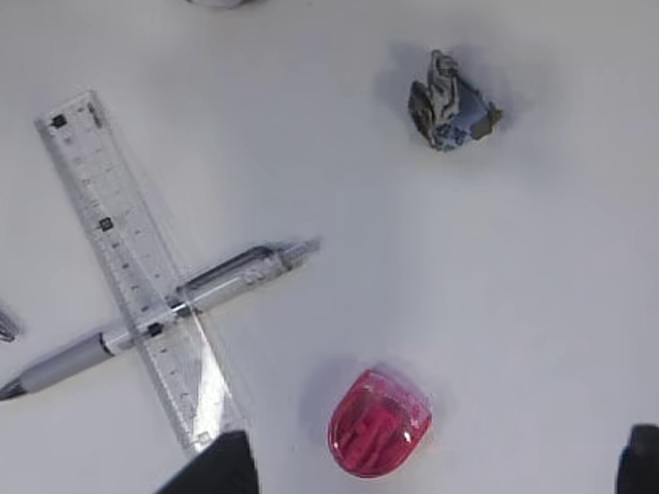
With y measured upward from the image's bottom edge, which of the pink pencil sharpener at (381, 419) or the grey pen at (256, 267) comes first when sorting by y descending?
the grey pen

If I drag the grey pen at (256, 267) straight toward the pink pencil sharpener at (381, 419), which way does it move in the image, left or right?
right

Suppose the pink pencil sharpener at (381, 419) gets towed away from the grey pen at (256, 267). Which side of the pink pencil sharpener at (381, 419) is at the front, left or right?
right

